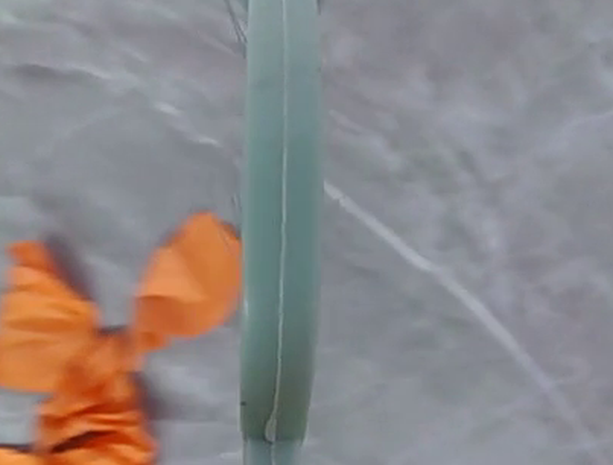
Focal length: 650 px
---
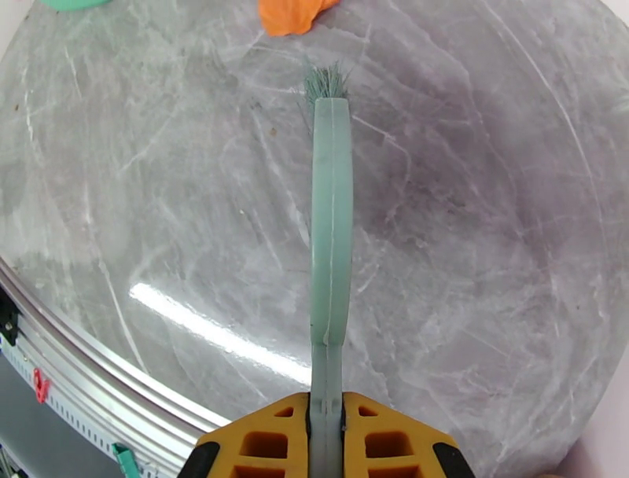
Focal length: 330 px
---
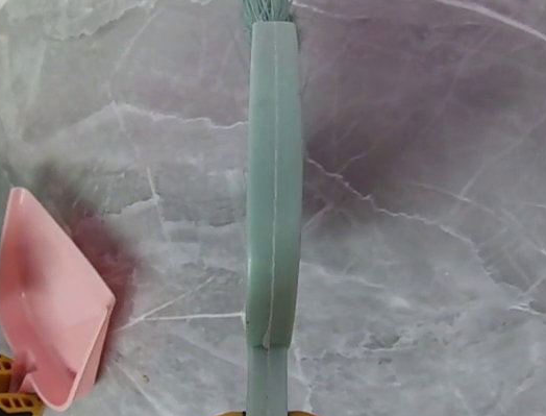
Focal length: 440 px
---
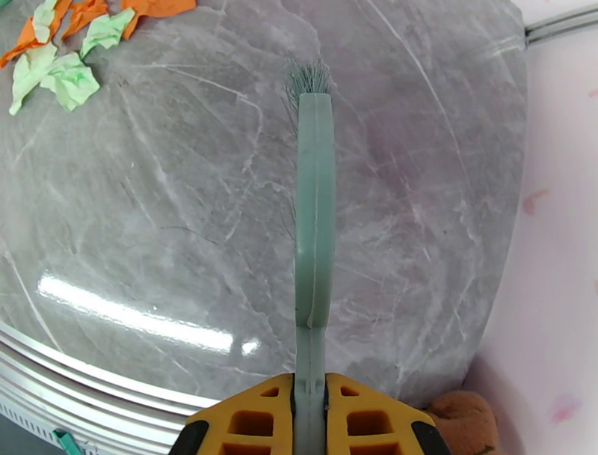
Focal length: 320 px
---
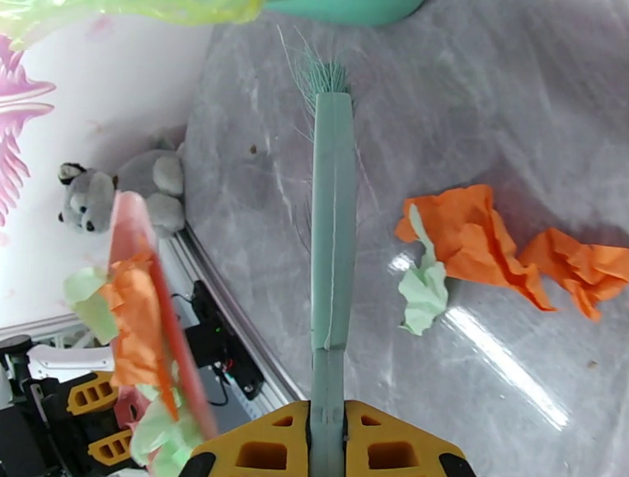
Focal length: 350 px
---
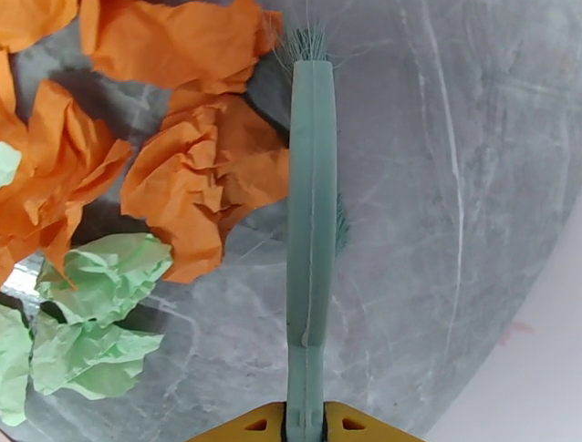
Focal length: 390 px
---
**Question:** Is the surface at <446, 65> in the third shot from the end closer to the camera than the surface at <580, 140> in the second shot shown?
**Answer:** Nope.

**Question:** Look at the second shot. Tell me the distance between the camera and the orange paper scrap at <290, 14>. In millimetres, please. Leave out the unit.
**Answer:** 249

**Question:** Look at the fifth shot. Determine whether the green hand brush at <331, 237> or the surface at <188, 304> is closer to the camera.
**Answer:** green hand brush at <331, 237>

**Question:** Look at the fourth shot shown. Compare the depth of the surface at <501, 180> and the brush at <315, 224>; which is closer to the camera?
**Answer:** brush at <315, 224>

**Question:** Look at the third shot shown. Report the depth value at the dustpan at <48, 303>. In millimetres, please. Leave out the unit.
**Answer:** 321

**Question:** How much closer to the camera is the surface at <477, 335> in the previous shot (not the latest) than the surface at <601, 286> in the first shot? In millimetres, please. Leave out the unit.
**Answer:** 134

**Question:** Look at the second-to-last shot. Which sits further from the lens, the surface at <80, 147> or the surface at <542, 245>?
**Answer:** surface at <80, 147>

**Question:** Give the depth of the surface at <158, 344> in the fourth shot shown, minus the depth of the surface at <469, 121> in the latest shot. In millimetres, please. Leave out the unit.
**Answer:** 35

